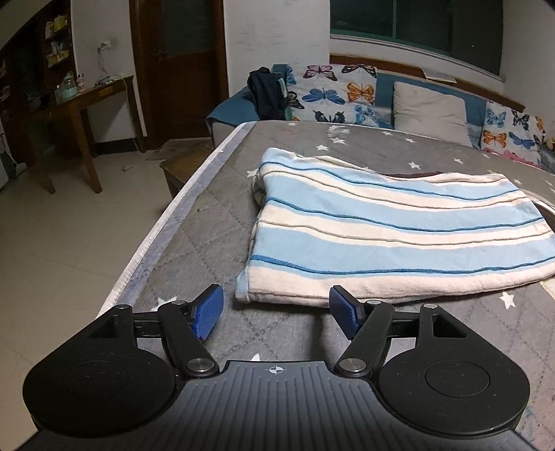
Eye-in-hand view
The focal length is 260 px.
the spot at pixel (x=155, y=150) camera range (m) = 2.23
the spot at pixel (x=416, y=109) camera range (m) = 1.44
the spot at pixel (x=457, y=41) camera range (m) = 1.67
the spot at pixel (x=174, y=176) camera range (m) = 0.96
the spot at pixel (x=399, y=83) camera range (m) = 1.47
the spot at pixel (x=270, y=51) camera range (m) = 1.62
